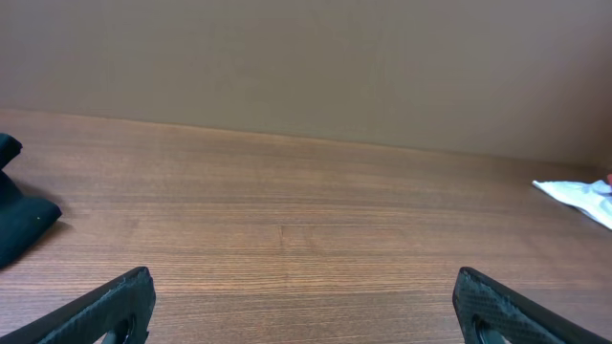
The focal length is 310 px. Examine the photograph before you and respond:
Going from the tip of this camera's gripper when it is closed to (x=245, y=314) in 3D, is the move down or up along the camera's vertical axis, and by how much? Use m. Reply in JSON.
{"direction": "down", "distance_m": 0.092}

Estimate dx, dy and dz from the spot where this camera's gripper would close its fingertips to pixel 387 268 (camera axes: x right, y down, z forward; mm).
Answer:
(94, 75, 260)

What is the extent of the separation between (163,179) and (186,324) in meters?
0.226

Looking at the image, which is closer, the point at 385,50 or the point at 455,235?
the point at 455,235

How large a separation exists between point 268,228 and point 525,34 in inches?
23.97

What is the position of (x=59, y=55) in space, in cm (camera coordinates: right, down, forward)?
(-39.2, -18.6, 48.7)

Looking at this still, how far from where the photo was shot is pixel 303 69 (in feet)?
1.830

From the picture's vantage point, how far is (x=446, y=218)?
0.469 metres

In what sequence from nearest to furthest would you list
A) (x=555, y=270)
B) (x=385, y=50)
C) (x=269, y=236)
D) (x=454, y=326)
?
(x=454, y=326) < (x=269, y=236) < (x=555, y=270) < (x=385, y=50)

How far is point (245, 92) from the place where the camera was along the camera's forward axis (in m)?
0.565

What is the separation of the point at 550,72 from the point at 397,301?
0.630 metres

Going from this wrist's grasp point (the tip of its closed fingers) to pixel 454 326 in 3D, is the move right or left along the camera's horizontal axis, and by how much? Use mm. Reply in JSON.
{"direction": "right", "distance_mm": 146}

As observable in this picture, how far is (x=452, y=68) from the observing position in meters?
0.601

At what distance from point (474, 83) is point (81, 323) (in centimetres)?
71.7

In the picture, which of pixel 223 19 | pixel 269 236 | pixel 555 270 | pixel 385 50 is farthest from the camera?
pixel 385 50

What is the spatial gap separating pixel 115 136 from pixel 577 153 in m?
1.046

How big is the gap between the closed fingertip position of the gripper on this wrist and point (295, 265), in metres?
0.247

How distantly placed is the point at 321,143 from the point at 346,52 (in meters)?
0.177

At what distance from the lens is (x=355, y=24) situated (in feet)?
1.735

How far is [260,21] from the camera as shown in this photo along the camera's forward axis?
504 millimetres

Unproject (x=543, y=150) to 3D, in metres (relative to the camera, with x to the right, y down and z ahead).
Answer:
(0.589, -0.056, 0.764)

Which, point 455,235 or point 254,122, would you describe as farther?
point 254,122

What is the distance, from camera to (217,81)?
0.546 meters

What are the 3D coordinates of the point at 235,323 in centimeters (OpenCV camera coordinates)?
(-6.1, 12.9, 26.4)

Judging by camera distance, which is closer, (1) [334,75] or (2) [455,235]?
(2) [455,235]

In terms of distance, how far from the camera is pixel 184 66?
20.61 inches

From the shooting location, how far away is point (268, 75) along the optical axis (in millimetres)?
554
